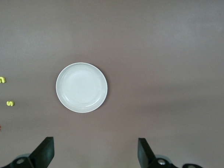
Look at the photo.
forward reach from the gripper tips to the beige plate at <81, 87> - 41.1 centimeters
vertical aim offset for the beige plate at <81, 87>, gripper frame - 2.0 centimeters up
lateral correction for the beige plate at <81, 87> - left
